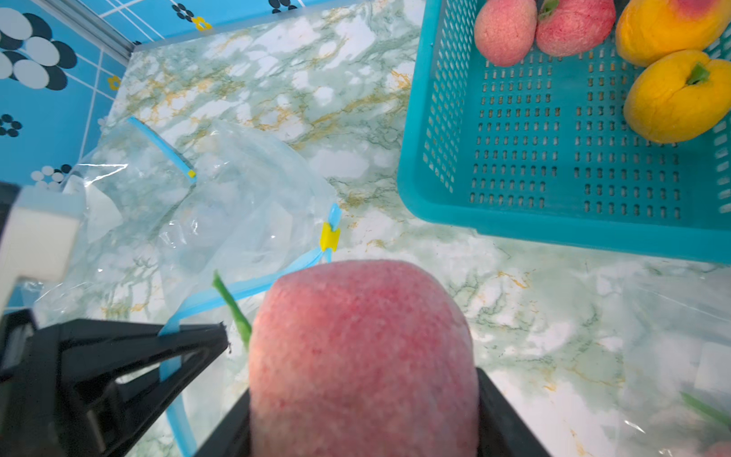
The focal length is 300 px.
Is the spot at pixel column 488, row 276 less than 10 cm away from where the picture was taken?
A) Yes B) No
B)
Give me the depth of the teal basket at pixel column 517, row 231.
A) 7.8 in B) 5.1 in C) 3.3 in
A)
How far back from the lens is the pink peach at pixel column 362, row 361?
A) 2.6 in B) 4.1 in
A)
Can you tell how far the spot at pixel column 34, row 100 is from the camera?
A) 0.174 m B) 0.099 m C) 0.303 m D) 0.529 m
D)
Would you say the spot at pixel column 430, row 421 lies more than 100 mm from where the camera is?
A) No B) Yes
A)
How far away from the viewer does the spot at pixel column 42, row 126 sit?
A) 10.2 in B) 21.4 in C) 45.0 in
B)
